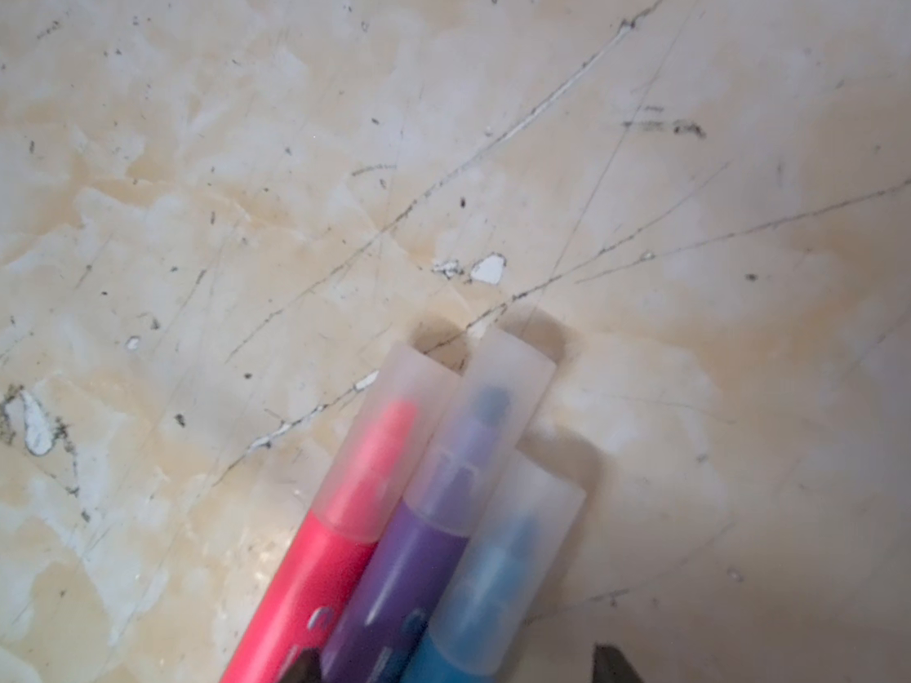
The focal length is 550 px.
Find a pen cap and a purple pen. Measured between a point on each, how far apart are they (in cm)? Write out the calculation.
Pen cap: pixel (531, 512), depth ≈ 10.3 cm
Purple pen: pixel (510, 373), depth ≈ 10.9 cm
Offset across the image ≈ 2.5 cm
Depth offset = 10.9 - 10.3 = 0.6 cm
Straight-line distance = √(offset across the image² + depth offset²) = √(2.5² + 0.6²) = 2.6 cm
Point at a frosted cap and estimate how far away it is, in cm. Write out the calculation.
Pixel: (412, 390)
Edge pixels: (350, 427), (417, 462)
Apparent size = √((417 - 350)² + (462 - 427)²) = 76 px
True size ≈ 1.5 cm
Depth = focal length · true size / apparent size = 550 · 1.5 / 76 = 10.9 cm
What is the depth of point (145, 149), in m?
0.14
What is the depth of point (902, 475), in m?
0.10
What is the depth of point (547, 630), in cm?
10.7
